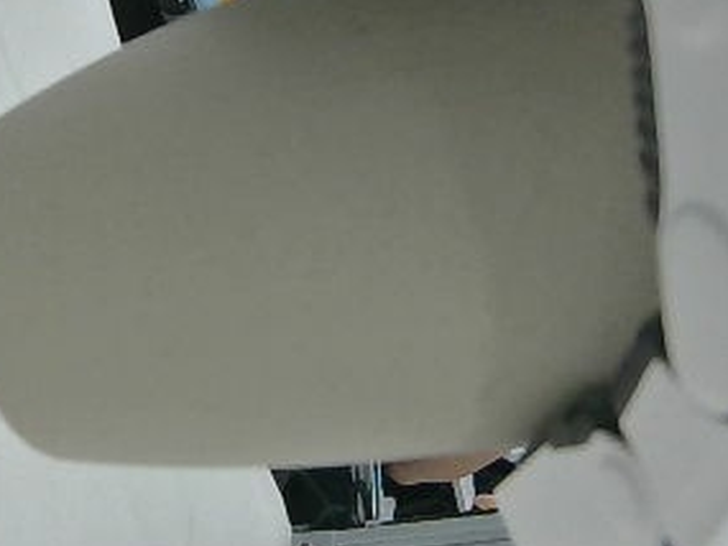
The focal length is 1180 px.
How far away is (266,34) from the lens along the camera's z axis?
12.8 cm

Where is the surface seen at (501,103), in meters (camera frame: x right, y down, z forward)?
(0.013, -0.016, 0.113)

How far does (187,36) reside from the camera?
135 millimetres

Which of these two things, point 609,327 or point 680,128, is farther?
point 609,327

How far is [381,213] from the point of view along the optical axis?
0.388 feet

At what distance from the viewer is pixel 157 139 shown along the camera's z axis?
0.428ft

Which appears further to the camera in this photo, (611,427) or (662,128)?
(611,427)

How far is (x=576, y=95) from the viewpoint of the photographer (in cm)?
11.1

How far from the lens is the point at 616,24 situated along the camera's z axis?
10.9cm

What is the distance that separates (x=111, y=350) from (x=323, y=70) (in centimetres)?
4.2

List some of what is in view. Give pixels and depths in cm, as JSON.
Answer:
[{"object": "cup", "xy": [320, 246], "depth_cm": 12.1}]

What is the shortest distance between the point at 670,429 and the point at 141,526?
14.48 inches

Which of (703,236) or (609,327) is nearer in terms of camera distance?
(703,236)

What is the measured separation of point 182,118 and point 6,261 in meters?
0.030

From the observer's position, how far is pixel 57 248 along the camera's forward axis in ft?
0.446

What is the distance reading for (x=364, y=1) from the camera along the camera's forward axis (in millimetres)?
124

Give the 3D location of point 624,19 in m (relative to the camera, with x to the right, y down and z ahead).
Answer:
(0.024, -0.023, 0.108)
